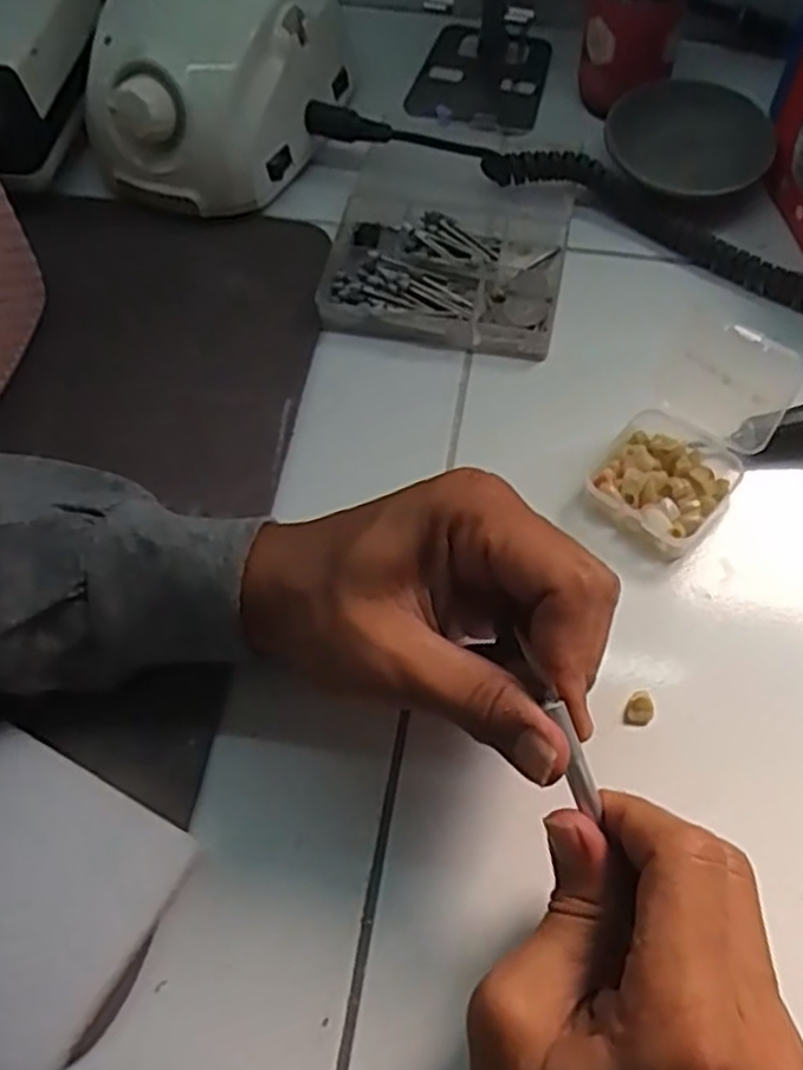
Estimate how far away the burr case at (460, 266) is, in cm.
42.8
